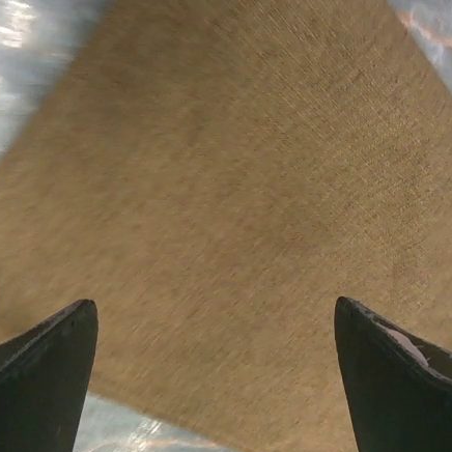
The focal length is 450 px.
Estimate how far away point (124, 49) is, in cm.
17.4
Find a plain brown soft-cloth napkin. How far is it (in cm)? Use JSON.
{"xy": [250, 173], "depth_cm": 21.3}
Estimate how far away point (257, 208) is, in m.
0.223
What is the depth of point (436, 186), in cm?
24.6
